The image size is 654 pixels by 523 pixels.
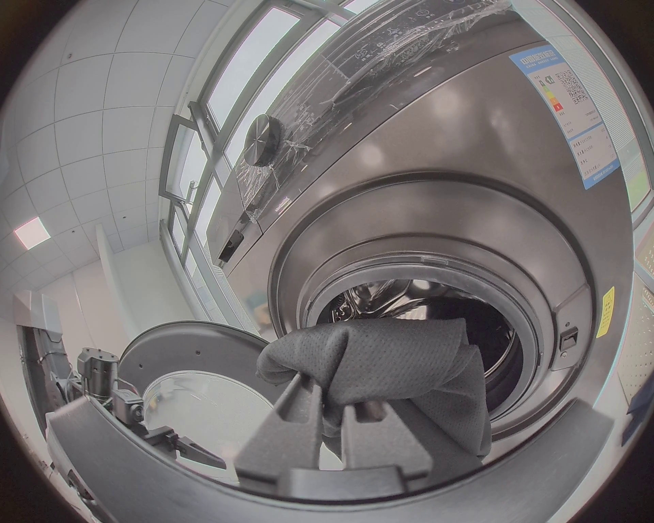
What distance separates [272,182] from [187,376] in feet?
1.112

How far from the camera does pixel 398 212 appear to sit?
0.459ft

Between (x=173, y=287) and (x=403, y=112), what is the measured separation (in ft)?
13.660

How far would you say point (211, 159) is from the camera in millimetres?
1337

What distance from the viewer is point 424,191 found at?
12.1 centimetres

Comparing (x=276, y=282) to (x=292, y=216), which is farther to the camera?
(x=276, y=282)

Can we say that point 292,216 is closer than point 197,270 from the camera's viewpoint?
Yes

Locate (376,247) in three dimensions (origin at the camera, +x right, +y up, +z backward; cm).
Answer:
(4.6, 1.3, -16.4)

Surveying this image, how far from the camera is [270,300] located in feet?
0.943

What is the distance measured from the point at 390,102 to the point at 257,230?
0.689 ft

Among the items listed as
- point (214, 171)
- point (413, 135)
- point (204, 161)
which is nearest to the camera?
point (413, 135)

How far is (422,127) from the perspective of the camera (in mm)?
99

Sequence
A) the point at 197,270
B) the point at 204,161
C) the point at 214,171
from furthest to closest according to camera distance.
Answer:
the point at 197,270
the point at 204,161
the point at 214,171

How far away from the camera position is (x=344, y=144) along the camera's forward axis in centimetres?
13.3

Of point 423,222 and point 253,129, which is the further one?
point 253,129

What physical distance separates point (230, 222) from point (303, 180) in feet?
0.522

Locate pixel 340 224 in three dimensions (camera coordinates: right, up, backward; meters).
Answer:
(0.013, 0.036, -0.174)

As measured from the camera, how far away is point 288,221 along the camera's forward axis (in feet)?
0.654

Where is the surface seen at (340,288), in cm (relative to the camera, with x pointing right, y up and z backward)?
(1.5, -3.1, -19.5)

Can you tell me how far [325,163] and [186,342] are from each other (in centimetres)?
33.6

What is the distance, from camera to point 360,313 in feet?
1.859

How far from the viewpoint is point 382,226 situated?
15.3 cm
